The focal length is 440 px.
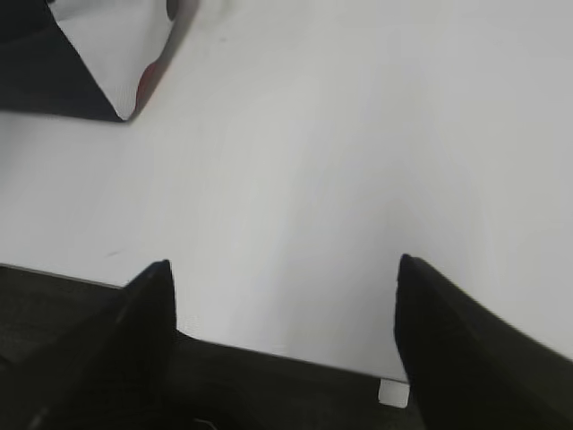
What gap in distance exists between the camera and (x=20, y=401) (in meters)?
0.061

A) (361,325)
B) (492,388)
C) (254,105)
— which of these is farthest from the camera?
(254,105)

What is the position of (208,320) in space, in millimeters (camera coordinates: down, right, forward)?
(89, -59, 321)

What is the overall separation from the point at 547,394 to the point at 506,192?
0.318 meters

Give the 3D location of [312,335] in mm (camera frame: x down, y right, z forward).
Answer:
(98, 17, 315)

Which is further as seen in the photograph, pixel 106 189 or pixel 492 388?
pixel 106 189

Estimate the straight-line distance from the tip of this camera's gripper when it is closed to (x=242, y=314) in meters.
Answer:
0.212

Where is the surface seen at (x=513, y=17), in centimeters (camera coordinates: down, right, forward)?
(-16.9, 21.0, 41.3)

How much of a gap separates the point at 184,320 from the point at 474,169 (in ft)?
0.838

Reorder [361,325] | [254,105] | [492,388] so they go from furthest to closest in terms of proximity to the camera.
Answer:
[254,105] > [361,325] > [492,388]

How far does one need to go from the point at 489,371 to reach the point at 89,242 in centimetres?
33.3

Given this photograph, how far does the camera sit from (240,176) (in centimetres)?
36.3

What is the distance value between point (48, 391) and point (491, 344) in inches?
2.83

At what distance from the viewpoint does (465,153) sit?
1.190 feet

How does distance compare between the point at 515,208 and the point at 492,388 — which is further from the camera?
the point at 515,208

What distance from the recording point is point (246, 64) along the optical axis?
0.405m

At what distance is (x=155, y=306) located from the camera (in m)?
0.104

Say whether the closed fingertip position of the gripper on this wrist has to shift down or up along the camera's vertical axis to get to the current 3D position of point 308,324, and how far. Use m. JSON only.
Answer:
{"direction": "down", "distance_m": 0.065}

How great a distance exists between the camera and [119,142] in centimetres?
37.9

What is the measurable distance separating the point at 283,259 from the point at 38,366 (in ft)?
0.877

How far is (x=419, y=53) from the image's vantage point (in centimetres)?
40.2

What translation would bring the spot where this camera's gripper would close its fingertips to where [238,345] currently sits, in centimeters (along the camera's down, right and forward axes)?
(7.9, -3.4, 19.3)

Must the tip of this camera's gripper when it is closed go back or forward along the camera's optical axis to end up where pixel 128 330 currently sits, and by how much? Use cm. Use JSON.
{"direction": "back", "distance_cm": 3.2}

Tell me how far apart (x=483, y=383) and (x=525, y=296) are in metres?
0.284

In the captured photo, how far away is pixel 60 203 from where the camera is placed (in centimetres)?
36.0

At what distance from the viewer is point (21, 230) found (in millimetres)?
352
